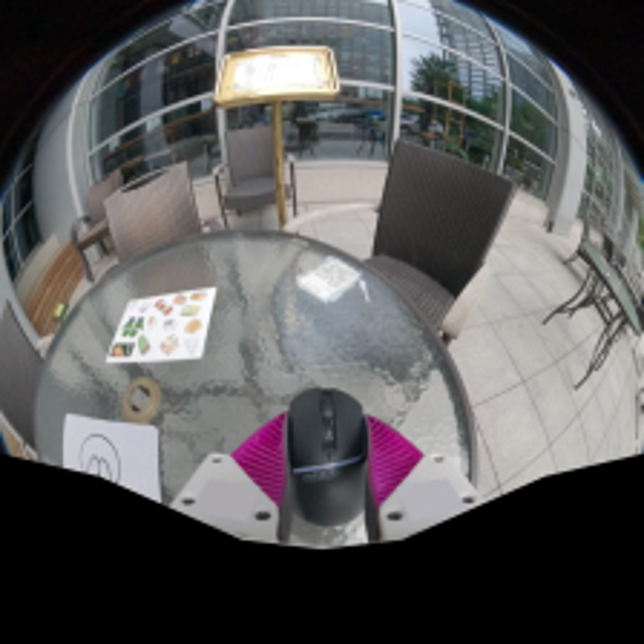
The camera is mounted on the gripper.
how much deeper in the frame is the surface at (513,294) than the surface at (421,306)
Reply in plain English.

My estimate is 0.714 metres.

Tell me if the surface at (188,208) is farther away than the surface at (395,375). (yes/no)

yes

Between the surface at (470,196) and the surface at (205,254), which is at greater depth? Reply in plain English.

My answer is the surface at (470,196).

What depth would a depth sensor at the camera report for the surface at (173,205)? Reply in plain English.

It's about 0.993 metres away.

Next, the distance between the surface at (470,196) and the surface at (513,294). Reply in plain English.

Roughly 1.383 metres.

